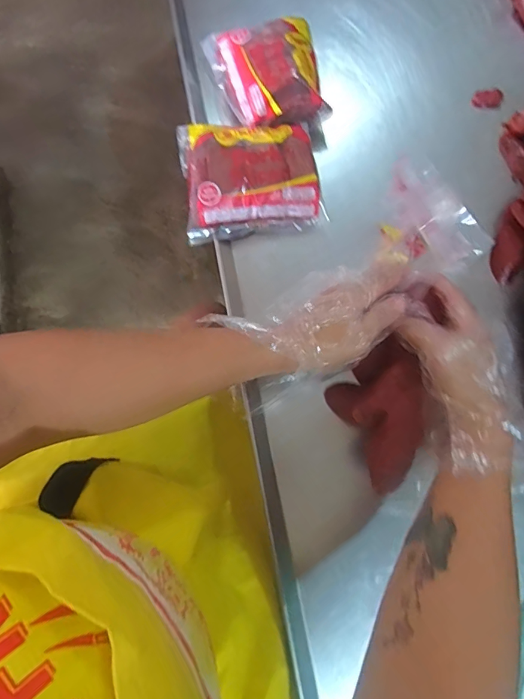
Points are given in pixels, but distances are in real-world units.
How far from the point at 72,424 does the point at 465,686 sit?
0.909 ft

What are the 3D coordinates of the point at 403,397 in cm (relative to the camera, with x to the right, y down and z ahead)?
(12.2, 4.2, 36.8)

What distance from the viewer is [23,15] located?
1562 mm

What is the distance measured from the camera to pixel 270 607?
0.41 meters

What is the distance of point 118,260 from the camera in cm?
135.2

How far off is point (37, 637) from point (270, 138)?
423 mm

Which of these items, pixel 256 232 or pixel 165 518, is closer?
pixel 165 518

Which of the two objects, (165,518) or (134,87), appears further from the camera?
(134,87)

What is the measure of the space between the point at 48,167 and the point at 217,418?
1.24 metres

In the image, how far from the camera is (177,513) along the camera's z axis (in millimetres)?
397

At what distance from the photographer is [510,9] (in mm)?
530

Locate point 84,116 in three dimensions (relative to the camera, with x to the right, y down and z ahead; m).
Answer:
(-0.585, -0.769, 1.407)

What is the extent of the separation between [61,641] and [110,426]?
14.9 centimetres

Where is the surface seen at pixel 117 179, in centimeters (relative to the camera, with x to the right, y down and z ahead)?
(-45.6, -53.6, 134.8)

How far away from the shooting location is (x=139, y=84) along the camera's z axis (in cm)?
138.7

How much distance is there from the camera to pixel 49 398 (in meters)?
0.27

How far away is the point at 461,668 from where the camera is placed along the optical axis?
23.1cm

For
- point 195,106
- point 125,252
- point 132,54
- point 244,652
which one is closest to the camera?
point 244,652

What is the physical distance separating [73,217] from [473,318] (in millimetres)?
1313

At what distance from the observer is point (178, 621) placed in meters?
0.30

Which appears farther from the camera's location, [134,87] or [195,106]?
[134,87]

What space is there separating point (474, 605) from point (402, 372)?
0.18 metres

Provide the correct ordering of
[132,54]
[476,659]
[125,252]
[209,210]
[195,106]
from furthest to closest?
[132,54], [125,252], [195,106], [209,210], [476,659]
